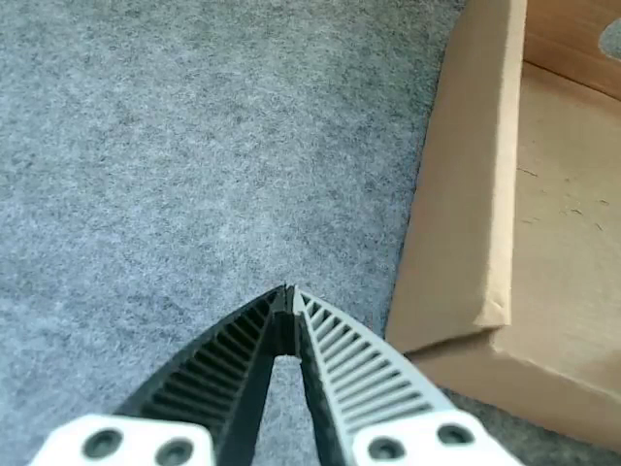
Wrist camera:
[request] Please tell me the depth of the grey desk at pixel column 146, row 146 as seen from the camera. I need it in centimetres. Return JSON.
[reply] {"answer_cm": 17.7}
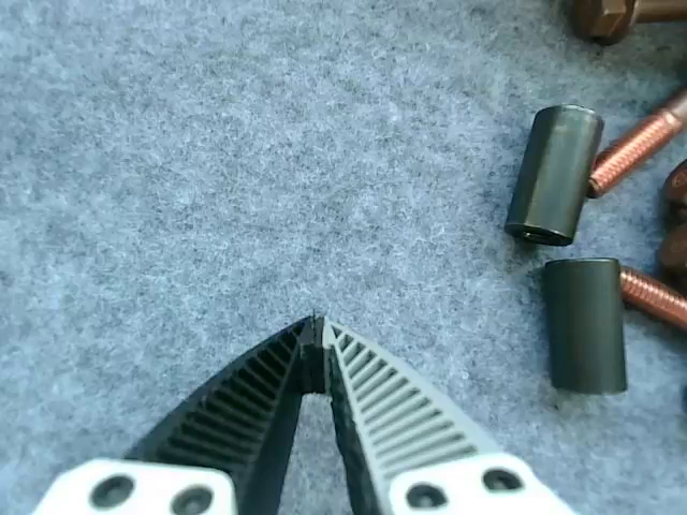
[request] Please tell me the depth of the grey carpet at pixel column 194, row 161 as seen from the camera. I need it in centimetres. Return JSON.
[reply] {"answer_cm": 13.4}
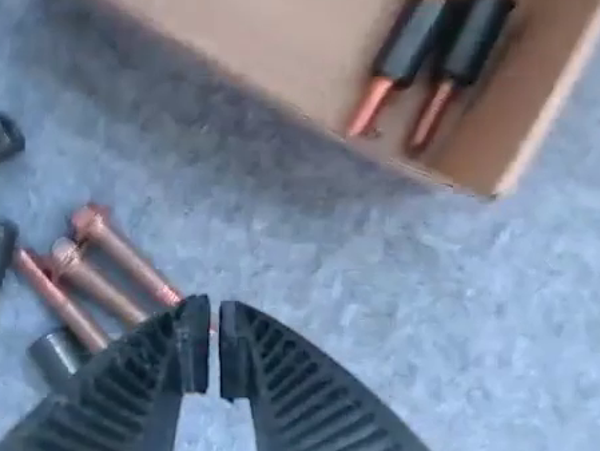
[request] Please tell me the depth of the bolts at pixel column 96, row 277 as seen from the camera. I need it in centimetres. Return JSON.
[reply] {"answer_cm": 23.7}
